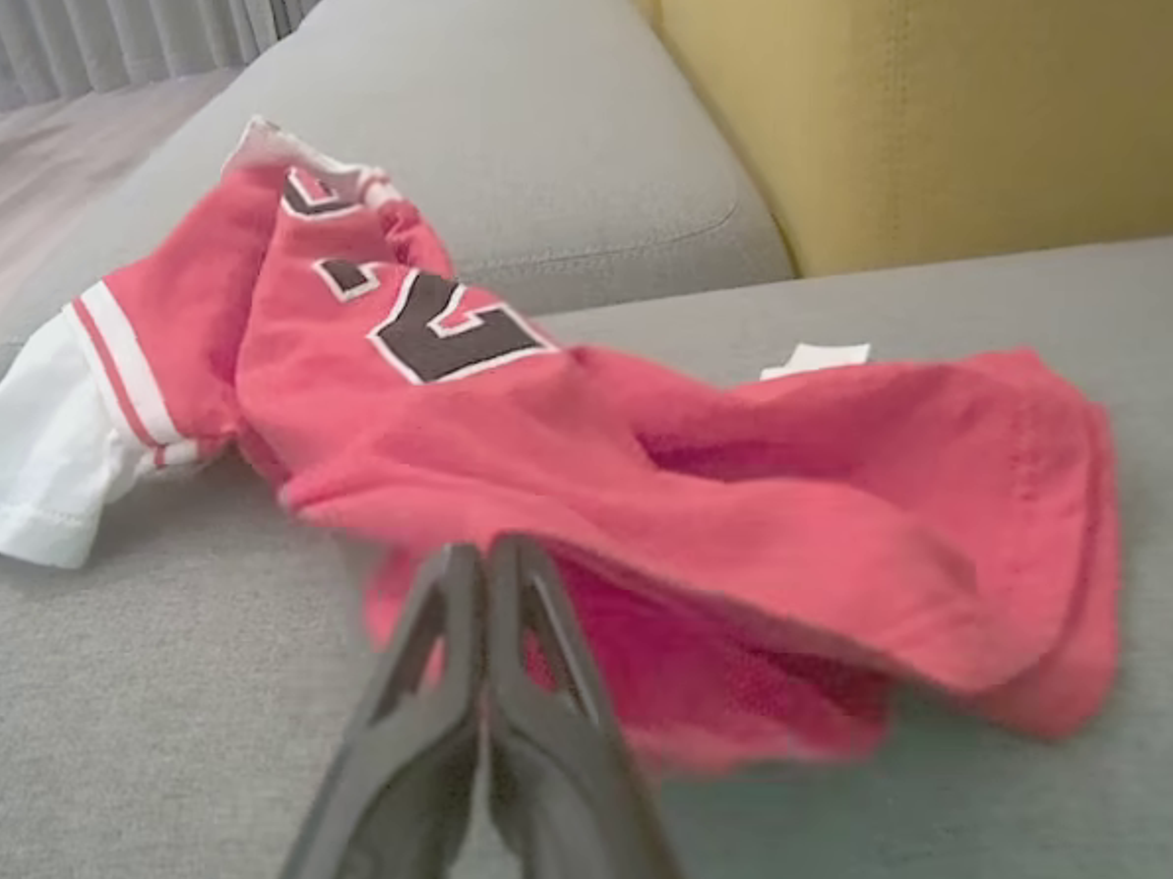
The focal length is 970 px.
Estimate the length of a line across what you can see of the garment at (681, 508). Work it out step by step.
True size ≈ 31.9 cm
Endpoints: (50, 322), (1114, 636)
Apparent size = √((1114 − 50)² + (636 − 322)²) = 1109 px
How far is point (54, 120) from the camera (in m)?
3.319
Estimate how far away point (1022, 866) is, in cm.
17.9
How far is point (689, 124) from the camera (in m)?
0.744
